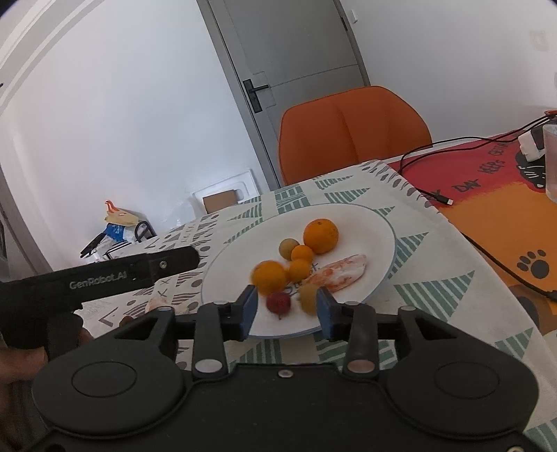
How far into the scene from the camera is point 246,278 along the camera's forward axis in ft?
0.977

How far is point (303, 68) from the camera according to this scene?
4.735 ft

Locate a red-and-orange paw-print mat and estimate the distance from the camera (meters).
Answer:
(494, 215), 0.251 meters

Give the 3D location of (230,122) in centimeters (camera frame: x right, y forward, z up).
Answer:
(-36.8, 159.2, 70.7)

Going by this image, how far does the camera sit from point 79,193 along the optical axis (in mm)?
1703

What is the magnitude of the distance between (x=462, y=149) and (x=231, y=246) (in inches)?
19.58

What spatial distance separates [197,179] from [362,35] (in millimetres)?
1481

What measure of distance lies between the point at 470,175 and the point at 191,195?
1.734 m

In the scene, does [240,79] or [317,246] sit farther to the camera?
[240,79]

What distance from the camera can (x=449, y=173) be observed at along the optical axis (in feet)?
1.252

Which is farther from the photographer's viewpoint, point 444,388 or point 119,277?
point 119,277

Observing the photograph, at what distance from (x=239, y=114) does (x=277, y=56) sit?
1.533 feet

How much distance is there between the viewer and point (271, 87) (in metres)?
1.497

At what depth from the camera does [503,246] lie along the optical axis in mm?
206

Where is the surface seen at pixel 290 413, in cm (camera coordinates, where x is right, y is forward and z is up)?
(0.1, 4.2, -3.7)

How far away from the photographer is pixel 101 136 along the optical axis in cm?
152.4

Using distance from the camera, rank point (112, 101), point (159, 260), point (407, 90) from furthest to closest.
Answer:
point (112, 101) > point (407, 90) > point (159, 260)

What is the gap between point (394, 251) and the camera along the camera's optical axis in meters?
0.209
